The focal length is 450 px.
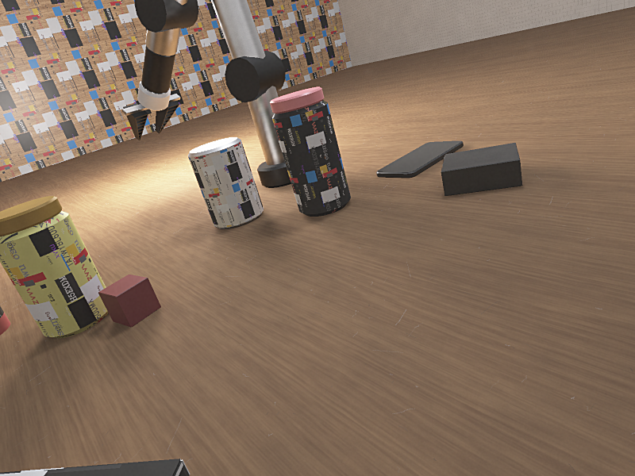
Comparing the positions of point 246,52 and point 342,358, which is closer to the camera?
point 342,358

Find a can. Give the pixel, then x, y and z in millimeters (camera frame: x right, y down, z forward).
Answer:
(226, 182), at (-118, -72, 586)

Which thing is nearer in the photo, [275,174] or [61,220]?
[61,220]

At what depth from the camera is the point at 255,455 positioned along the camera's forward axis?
0.806 ft

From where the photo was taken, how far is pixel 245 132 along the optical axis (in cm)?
149.8

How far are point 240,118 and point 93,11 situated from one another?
3.678 ft

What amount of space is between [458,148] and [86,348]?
1.808 feet

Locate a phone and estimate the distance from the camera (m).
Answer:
(419, 159), 0.652 m

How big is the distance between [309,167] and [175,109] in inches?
18.86

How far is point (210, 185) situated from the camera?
58.8cm

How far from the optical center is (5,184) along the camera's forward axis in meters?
2.039

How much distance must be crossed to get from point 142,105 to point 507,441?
2.671 ft

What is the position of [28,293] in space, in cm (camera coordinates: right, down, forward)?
(-26.7, 5.1, 41.5)

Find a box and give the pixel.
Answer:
[482, 170]

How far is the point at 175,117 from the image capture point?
2.688 m

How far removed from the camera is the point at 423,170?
622 millimetres

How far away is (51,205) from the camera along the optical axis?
416 millimetres

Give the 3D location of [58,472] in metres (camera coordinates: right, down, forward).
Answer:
(-0.148, 0.134, 0.256)

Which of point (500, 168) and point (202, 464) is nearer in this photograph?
point (202, 464)

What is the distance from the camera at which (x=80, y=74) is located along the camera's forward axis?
2.357m

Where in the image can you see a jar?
(51, 267)
